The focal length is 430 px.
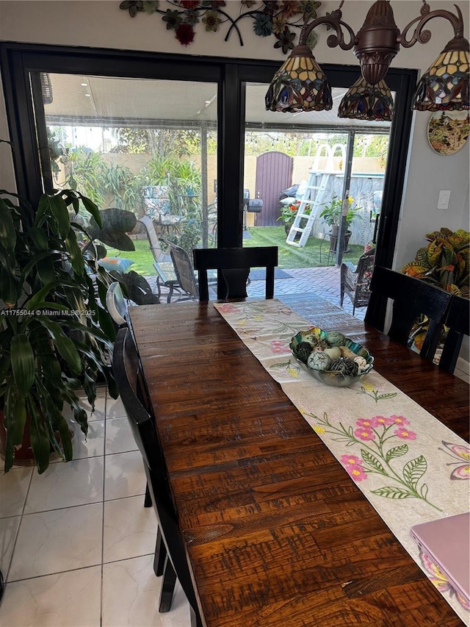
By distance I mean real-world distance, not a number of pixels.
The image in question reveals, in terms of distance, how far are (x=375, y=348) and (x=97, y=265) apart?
1.40 m

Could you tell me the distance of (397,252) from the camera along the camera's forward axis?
9.95ft

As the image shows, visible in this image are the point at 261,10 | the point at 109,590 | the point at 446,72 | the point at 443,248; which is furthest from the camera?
the point at 443,248

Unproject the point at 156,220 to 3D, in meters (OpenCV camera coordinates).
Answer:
(-0.50, -0.59, 2.72)

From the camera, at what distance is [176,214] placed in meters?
2.74

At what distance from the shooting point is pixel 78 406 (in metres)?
1.91

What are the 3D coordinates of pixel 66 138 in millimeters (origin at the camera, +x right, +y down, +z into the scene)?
(-965, -1001, 2438)

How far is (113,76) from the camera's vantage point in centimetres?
238

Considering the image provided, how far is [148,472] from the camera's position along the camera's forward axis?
3.05 feet

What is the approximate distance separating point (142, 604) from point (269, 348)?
3.24ft

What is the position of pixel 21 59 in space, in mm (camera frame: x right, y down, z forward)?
(-1117, -1326, 2229)

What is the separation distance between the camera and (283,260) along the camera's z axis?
306 centimetres

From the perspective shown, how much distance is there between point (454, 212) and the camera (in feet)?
10.1

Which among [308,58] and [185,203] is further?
[185,203]

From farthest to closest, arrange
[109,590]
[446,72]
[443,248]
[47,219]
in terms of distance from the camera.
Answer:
1. [443,248]
2. [47,219]
3. [109,590]
4. [446,72]

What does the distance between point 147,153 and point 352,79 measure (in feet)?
4.52

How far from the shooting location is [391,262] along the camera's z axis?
10.1 ft

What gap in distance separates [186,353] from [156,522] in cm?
79

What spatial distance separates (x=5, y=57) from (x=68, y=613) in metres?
2.51

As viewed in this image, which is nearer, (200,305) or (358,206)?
(200,305)

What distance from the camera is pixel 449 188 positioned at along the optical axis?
298 centimetres

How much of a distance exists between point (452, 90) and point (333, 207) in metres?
2.02

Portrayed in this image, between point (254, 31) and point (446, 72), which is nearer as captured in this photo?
point (446, 72)
